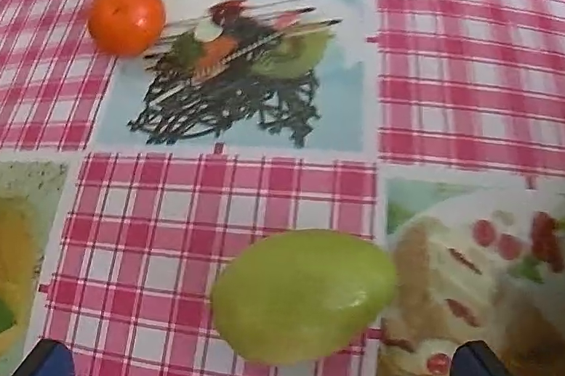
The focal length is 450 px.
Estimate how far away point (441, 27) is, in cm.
18.0
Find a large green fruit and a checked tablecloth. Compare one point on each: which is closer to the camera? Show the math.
Large green fruit: pixel (305, 295), depth ≈ 11.9 cm
Checked tablecloth: pixel (188, 226), depth ≈ 16.5 cm
Comparison: 11.9 < 16.5
Closer: large green fruit
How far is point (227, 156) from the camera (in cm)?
17.2
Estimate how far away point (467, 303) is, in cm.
13.9
